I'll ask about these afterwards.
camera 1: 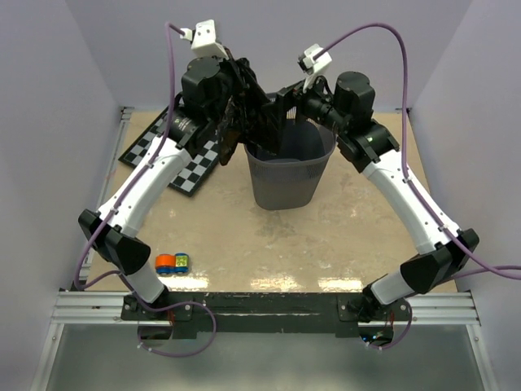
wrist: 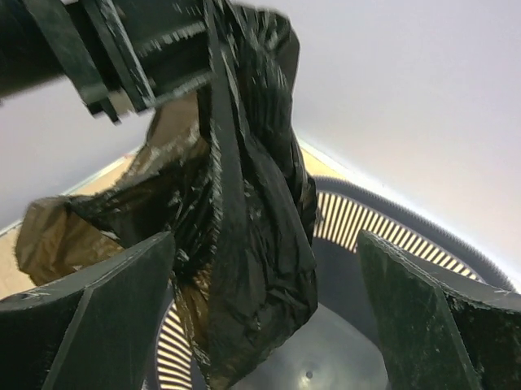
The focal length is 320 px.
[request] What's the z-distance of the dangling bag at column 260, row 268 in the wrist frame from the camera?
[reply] 19.8 centimetres
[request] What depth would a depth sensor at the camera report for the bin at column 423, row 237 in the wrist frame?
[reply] 28.6 centimetres
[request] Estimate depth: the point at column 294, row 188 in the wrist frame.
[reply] 21.3 centimetres
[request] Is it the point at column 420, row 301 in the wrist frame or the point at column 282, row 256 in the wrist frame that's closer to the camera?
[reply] The point at column 420, row 301 in the wrist frame
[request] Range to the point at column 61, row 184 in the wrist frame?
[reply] 73.0 centimetres
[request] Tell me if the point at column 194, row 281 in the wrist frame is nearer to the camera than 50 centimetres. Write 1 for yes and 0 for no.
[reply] 1
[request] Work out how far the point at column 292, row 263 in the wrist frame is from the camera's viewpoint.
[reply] 21.3 centimetres
